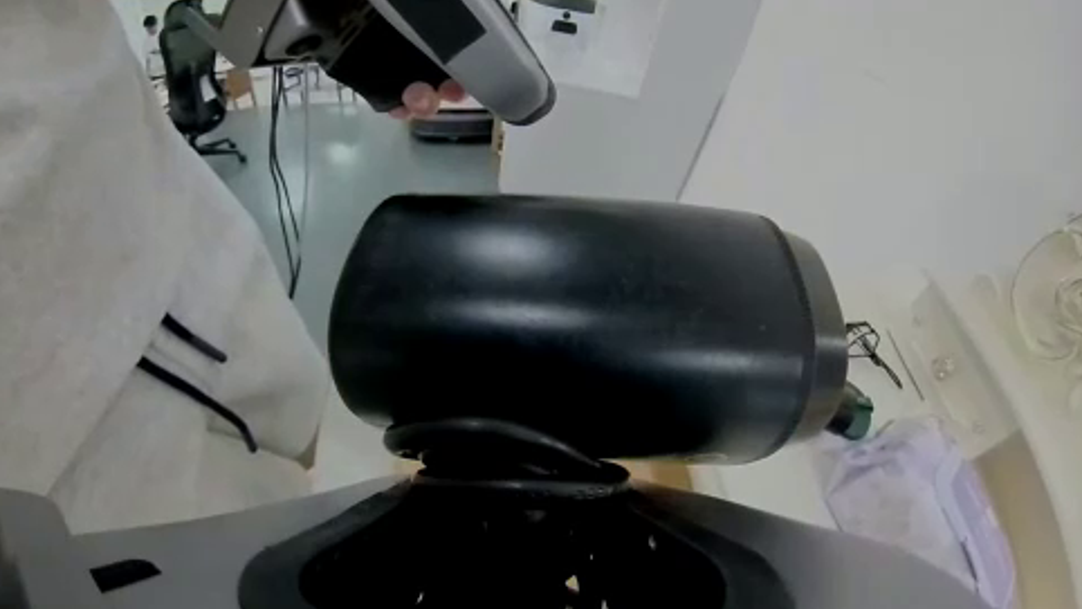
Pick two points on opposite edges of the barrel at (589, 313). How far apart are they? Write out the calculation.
Physical size ≈ 6.7 cm
Endpoints: (581, 450), (597, 199)
Apparent size = √((597 − 581)² + (450 − 199)²) = 252 px
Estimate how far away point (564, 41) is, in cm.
187.2
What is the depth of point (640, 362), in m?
0.07
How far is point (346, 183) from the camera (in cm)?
185.9
